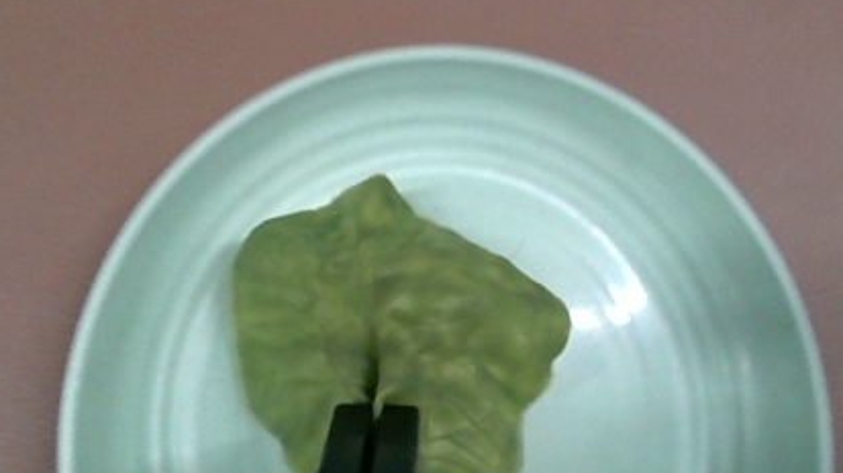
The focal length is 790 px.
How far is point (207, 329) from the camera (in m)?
0.21
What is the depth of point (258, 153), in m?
0.21
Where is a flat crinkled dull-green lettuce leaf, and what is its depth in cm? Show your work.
Position in the image: (388, 337)
Edges: (236, 255), (523, 450)
Size in pixels = sqrt((523 - 236)^2 + (450 - 255)^2) = 347 px
Real size: about 8.5 cm
Distance = focal length * real size / size in pixels = 790 * 8.5 / 347 = 19.4 cm
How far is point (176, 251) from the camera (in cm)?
20.7
